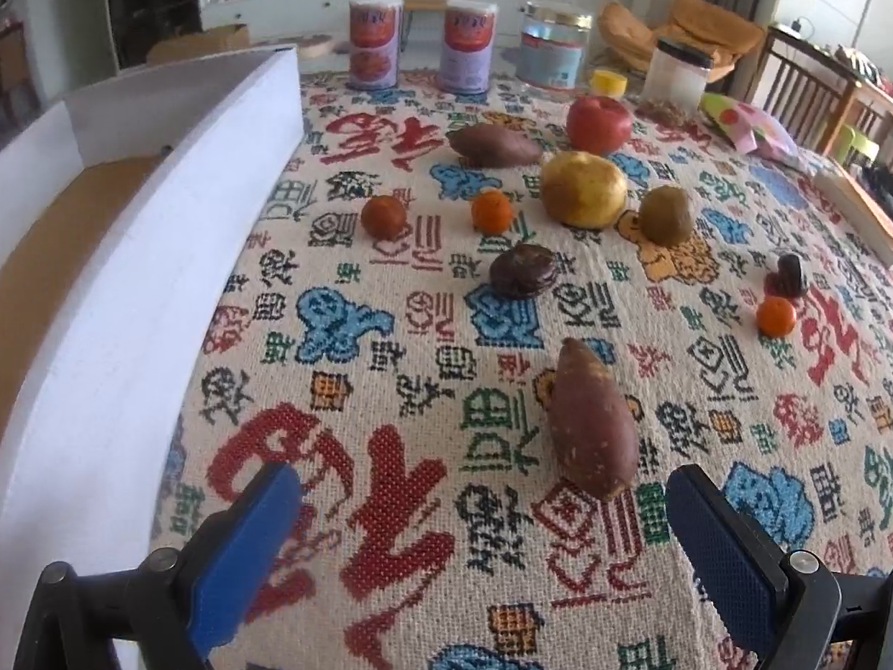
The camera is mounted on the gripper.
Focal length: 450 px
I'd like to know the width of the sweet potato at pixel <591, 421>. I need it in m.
0.038 m
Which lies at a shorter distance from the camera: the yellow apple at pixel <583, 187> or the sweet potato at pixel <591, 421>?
The sweet potato
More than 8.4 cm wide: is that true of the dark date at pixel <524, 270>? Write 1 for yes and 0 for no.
0
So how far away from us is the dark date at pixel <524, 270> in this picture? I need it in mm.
258 mm
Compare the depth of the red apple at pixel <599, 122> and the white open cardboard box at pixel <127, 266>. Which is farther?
The red apple
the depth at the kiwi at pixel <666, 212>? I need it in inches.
12.2 in
